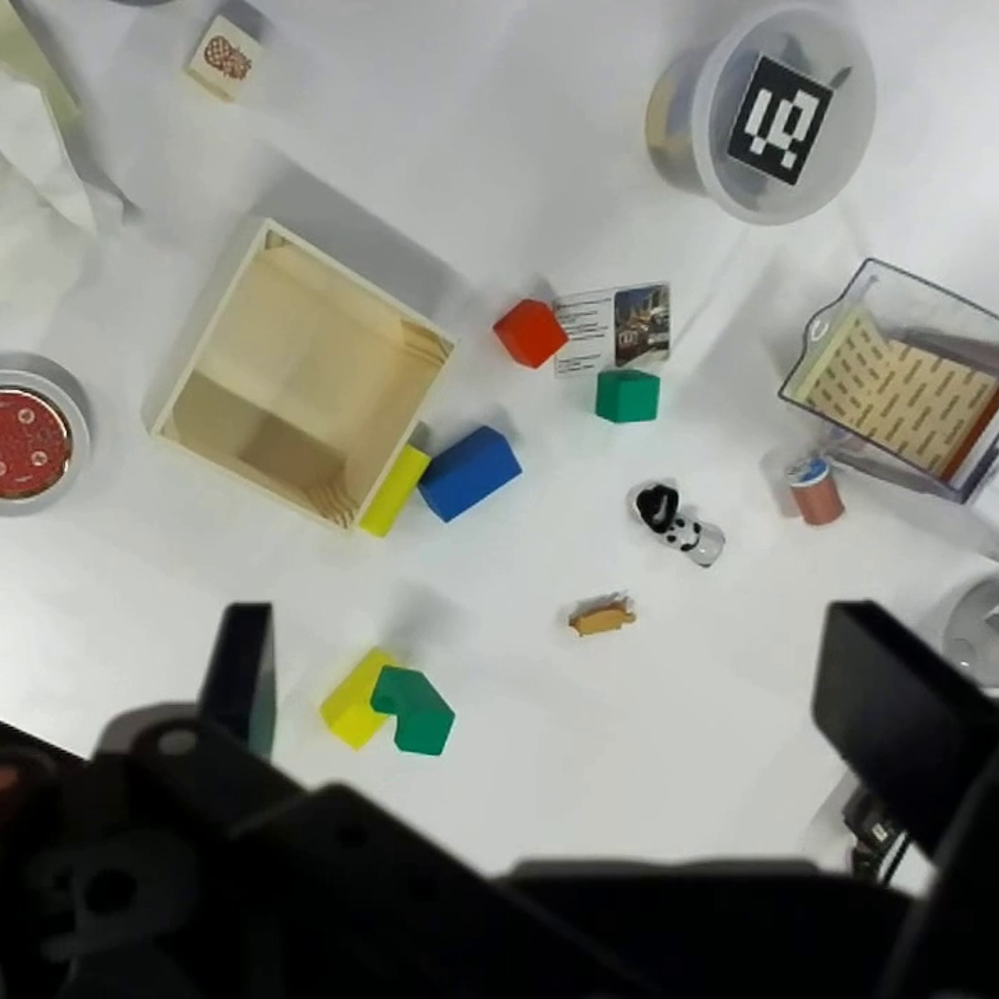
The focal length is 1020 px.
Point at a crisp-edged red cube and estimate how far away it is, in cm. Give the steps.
Location: (532, 333)
Edge pixels: (511, 305), (552, 357)
Size in the image = sqrt((552 - 511)^2 + (357 - 305)^2) = 66 px
Physical size ≈ 4.2 cm
Distance from the camera = focal length * physical size / size in the image = 1020 * 4.2 / 66 = 64.9 cm
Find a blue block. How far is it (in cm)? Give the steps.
Location: (468, 475)
Edge pixels: (424, 501), (508, 444)
Size in the image = sqrt((508 - 424)^2 + (501 - 444)^2) = 102 px
Physical size ≈ 6.3 cm
Distance from the camera = focal length * physical size / size in the image = 1020 * 6.3 / 102 = 63.0 cm
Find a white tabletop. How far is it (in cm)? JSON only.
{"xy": [129, 583], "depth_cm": 62.5}
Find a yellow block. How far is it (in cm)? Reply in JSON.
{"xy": [353, 706], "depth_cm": 66.6}
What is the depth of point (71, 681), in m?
0.630
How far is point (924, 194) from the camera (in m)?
0.704
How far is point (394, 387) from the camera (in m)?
0.622
